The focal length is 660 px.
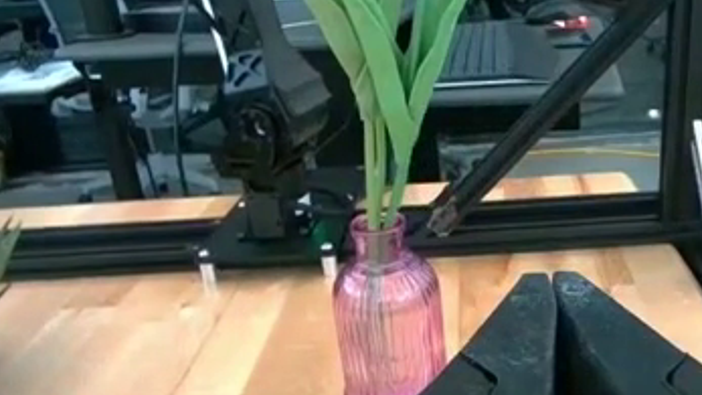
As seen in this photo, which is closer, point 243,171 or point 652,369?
point 652,369

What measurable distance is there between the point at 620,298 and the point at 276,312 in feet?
0.884

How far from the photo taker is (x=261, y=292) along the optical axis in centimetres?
57.1

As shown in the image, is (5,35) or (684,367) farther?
(5,35)

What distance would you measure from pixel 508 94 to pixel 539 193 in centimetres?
19.5

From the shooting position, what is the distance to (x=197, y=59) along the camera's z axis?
93.5 centimetres

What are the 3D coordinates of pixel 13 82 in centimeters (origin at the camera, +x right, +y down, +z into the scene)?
(-89.7, -31.3, 195.2)

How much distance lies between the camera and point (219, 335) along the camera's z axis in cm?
52.0

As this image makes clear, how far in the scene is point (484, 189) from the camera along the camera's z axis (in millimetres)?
547

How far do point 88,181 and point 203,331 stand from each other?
3.129 meters

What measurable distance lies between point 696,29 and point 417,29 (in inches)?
12.22

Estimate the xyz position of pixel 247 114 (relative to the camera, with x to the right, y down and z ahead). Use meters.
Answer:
(-0.080, -0.067, 0.552)

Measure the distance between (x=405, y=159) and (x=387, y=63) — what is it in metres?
0.048

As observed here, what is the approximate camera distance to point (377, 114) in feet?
0.966

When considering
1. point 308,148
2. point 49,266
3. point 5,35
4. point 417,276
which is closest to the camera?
point 417,276

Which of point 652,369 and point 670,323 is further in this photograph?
point 670,323

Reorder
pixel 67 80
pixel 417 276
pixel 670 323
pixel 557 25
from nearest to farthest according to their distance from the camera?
pixel 417 276 → pixel 670 323 → pixel 557 25 → pixel 67 80

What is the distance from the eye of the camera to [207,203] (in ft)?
2.500

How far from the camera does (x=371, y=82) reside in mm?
287

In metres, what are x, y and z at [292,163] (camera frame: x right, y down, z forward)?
(-0.048, -0.030, 0.583)

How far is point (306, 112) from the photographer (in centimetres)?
55.4

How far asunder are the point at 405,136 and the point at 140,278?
15.87 inches

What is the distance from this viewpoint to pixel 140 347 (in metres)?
0.519
